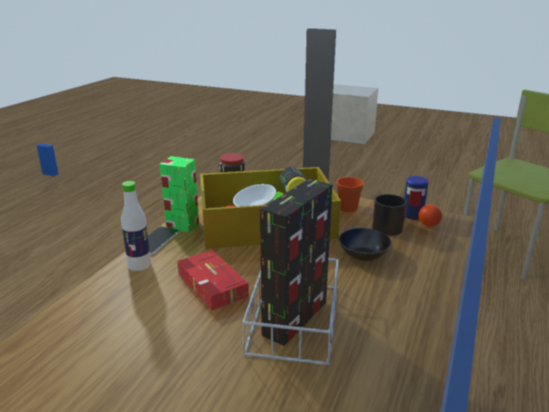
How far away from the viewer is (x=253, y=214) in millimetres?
1376

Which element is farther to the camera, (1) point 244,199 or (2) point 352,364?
(1) point 244,199

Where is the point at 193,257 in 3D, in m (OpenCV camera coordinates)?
(-0.206, 0.130, 1.285)

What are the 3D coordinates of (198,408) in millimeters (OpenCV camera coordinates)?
(-135, 358, 897)

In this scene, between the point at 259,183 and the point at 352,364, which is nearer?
the point at 352,364

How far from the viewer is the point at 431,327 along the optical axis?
1.097m

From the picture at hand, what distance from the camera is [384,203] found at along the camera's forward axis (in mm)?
1520

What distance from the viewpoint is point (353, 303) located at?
1.175 meters

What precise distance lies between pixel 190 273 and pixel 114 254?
5.756 ft

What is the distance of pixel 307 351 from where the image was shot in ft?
3.376

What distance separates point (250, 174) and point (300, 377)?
2.535 feet

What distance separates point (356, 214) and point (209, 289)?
620mm

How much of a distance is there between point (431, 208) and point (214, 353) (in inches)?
31.44

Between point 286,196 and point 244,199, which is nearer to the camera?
point 286,196

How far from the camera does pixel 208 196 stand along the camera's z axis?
160.7 cm

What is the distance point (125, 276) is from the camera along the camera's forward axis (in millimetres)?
1274

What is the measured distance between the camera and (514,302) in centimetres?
242.7
